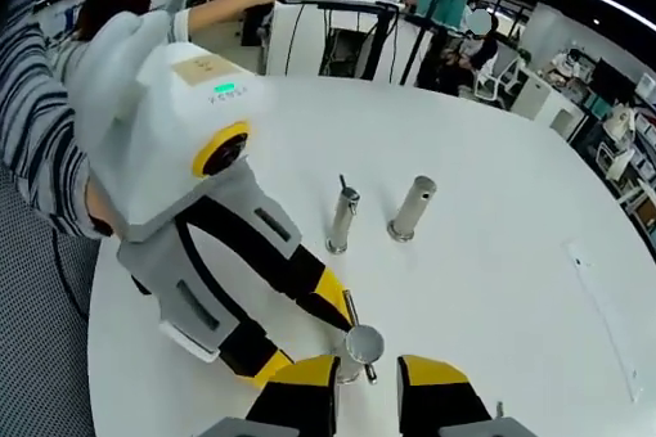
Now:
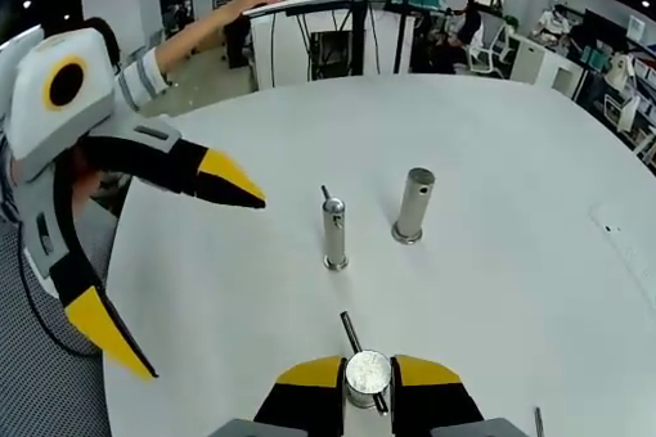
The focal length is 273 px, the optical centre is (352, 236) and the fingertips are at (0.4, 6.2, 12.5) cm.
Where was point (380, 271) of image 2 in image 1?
[374, 261]
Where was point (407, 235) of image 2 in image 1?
[400, 233]
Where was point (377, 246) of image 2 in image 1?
[373, 237]
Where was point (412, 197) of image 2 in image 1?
[414, 201]
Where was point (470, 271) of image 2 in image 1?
[452, 274]
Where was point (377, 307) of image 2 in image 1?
[369, 291]
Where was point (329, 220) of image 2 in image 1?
[344, 206]
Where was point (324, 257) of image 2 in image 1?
[327, 240]
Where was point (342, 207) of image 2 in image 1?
[357, 196]
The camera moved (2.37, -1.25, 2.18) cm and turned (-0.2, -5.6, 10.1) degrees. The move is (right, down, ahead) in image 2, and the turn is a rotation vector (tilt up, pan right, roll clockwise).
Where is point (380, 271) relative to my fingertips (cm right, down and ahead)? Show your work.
In image 1: (374, 261)
Lens distortion: small
Corrected for the turn = (374, 261) rotated by (0.2, 5.6, -10.1) degrees = (405, 254)
Shift in x = 405 - 380 = 25 px
Pixels from centre = 405 - 352 = 53 px
Depth = (focal length * move right - pixels from centre * move ahead) / shift = (273 * 2.37 - 53 * 2.18) / 25 = (647.01 - 115.54) / 25 = 531.47 / 25 = 21.3 cm
Right of the camera = (x - centre x) * depth / focal length = (380 - 352) * 21.3 / 273 = 2.2 cm
Down from the camera = (y - centre y) * depth / focal length = (271 - 236) * 21.3 / 273 = 2.7 cm
From the fingertips = (right, down, depth) - fingertips = (2.2, 2.7, 21.3) - (0.4, 6.2, 12.5) = (1.8, -3.5, 8.8) cm
Between the fingers? no
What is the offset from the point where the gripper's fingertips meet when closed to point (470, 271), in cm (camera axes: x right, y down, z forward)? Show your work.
In image 1: (452, 274)
Lens distortion: too large to triangulate
Depth ~ 21.0 cm
Right of the camera ~ 9.7 cm
Down from the camera ~ 2.9 cm
From the fingertips = (right, down, depth) - fingertips = (9.7, 2.9, 21.0) - (0.4, 6.2, 12.5) = (9.3, -3.3, 8.5) cm
Between the fingers? no
